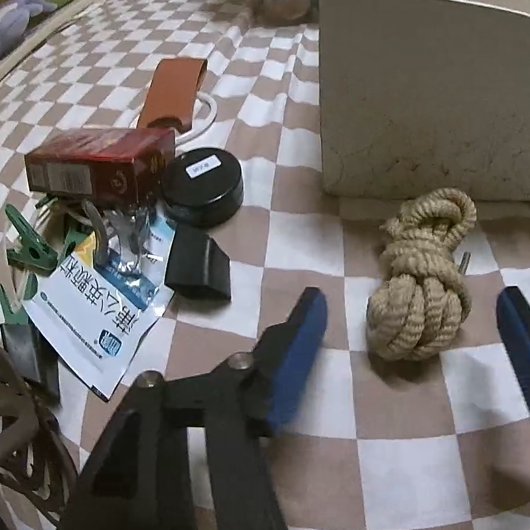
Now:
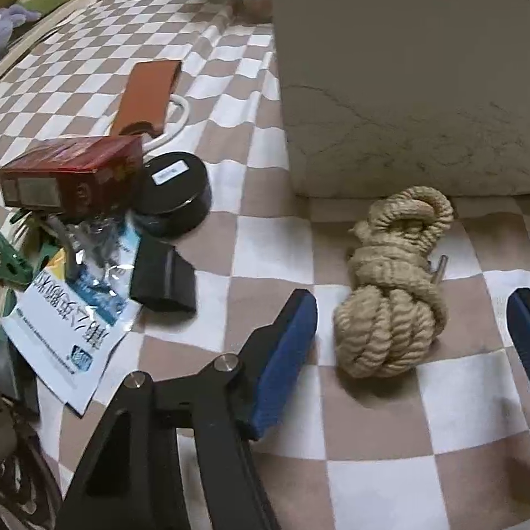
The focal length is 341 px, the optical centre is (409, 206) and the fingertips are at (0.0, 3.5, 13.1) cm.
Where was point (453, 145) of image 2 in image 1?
[474, 152]
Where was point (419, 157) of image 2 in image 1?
[442, 162]
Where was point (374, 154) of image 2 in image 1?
[403, 157]
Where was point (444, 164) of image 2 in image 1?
[465, 169]
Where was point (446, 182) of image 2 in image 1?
[465, 186]
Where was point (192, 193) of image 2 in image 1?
[226, 188]
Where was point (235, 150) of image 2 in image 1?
[264, 148]
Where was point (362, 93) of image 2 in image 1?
[396, 100]
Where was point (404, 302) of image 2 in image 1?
[437, 289]
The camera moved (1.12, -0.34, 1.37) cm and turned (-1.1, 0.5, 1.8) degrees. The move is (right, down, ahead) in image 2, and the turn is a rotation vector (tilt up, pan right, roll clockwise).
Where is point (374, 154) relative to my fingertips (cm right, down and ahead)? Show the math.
In image 1: (403, 157)
Lens distortion: small
Corrected for the turn = (403, 157) rotated by (1.1, -0.5, -1.8) degrees = (398, 151)
Disparity in x = 398 - 374 = 24 px
Pixels from centre = 398 - 409 = -11 px
Depth = (focal length * move right - pixels from centre * move ahead) / disparity = (341 * 1.12 - (-11) * 1.37) / 24 = (381.92 - (-15.07)) / 24 = 396.99 / 24 = 16.5 cm
Right of the camera = (x - centre x) * depth / focal length = (374 - 409) * 16.5 / 341 = -1.7 cm
Down from the camera = (y - centre y) * depth / focal length = (154 - 206) * 16.5 / 341 = -2.5 cm
Offset = (right, down, depth) - fingertips = (-1.7, -2.5, 16.5) - (0.0, 3.5, 13.1) = (-1.7, -6.0, 3.4) cm
Is that point where the fingertips would close? no
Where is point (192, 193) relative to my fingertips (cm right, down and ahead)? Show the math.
In image 1: (226, 188)
Lens distortion: too large to triangulate
Depth by eye ~ 14.6 cm
Right of the camera ~ -10.9 cm
Down from the camera ~ -0.6 cm
Offset = (right, down, depth) - fingertips = (-10.9, -0.6, 14.6) - (0.0, 3.5, 13.1) = (-10.9, -4.1, 1.5) cm
Is that point where the fingertips would close? no
